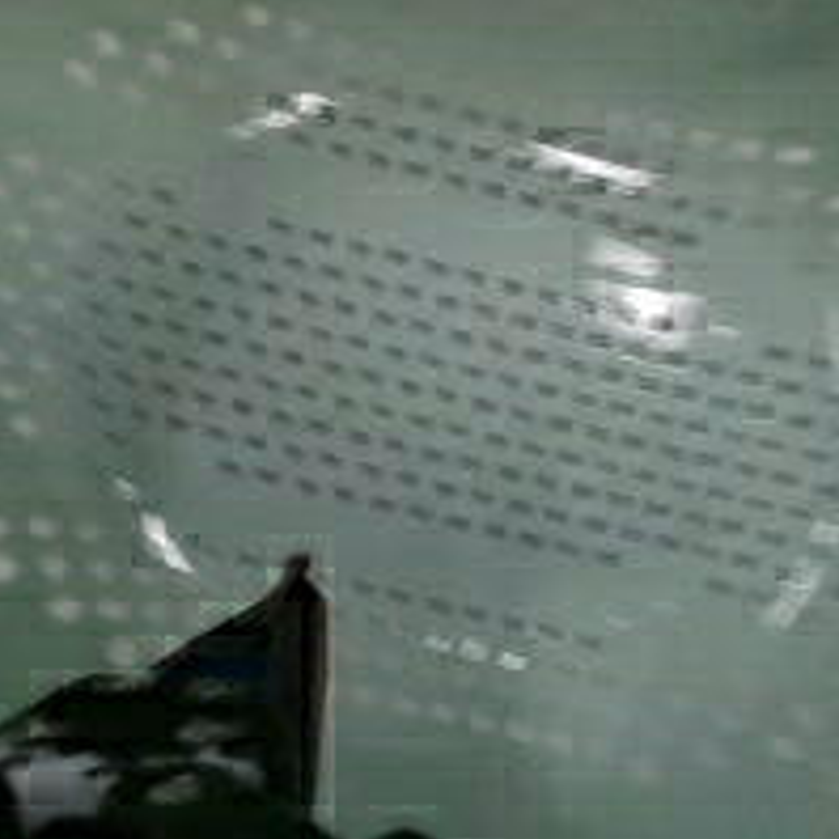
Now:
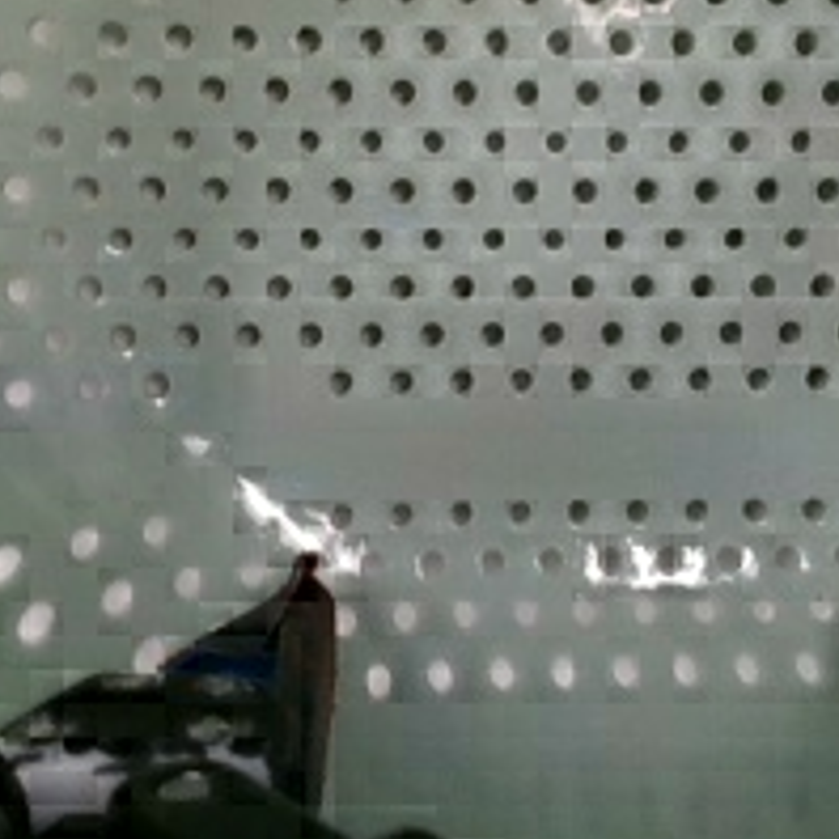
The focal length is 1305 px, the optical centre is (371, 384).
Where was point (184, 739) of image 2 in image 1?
on the gripper
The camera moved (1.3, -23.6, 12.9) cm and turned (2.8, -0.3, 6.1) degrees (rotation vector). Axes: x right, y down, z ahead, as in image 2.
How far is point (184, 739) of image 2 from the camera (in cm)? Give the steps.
Match in image 1: it moves with the camera, so can't triangulate
Depth: about 11.3 cm
